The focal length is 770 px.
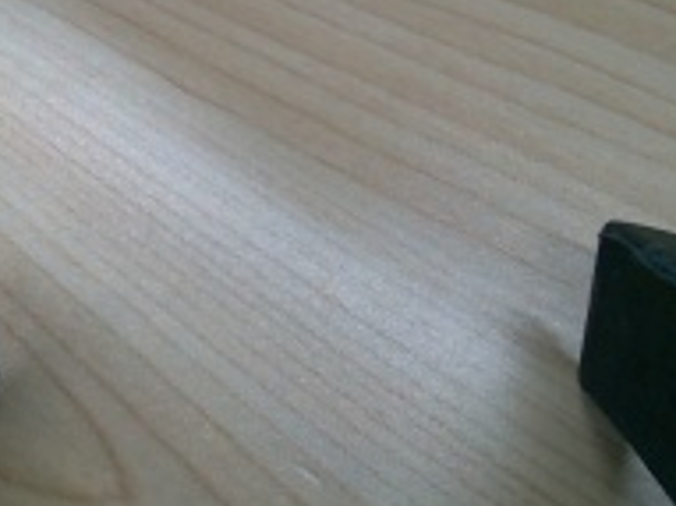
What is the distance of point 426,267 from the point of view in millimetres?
115

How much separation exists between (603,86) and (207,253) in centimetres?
7.2

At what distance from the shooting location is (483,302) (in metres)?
0.114

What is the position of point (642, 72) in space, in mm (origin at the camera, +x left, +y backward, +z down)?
(-50, -136, -31)

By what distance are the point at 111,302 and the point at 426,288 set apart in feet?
0.147

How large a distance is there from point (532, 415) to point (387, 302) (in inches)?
0.94

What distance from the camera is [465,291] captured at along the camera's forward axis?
11.4cm

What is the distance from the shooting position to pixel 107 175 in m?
0.114

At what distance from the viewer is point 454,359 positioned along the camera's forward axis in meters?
0.110

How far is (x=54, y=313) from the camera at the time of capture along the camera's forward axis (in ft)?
0.340

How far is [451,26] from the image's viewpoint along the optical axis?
0.445 feet

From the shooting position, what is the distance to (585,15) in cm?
14.0

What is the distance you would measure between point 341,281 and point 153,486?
0.038 metres

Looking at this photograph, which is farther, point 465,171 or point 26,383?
point 465,171

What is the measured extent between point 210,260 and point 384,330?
1.04 inches

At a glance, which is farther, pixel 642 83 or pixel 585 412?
pixel 642 83

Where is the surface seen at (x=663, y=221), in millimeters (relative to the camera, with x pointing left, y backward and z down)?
(-48, -124, -5)

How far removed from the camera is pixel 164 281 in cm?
10.8

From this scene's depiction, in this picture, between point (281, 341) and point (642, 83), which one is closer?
point (281, 341)

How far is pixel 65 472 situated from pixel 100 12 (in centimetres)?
7.7

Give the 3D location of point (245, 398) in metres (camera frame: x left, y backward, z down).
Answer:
(0.013, -0.103, 0.019)
